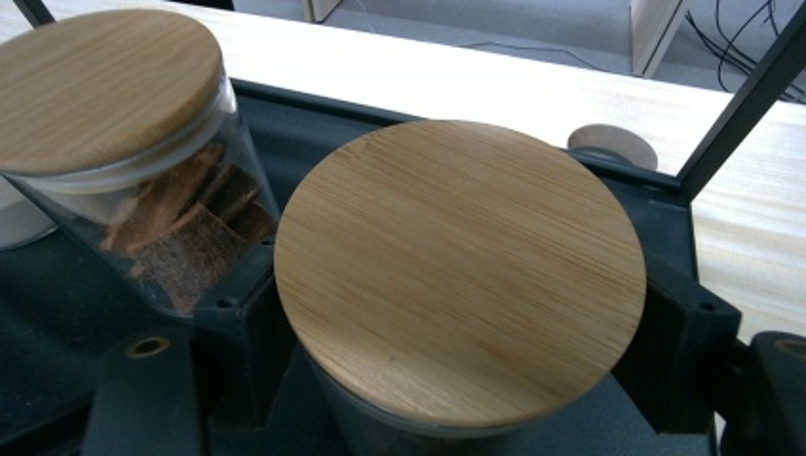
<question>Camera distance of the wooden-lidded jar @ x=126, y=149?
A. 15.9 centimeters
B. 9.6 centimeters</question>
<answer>B</answer>
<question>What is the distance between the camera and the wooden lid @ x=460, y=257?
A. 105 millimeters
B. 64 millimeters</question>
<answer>B</answer>
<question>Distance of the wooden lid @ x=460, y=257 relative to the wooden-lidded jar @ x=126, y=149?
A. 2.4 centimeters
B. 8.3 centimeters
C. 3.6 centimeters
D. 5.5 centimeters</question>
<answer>B</answer>
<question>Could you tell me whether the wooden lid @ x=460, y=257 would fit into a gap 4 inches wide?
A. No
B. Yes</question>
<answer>B</answer>
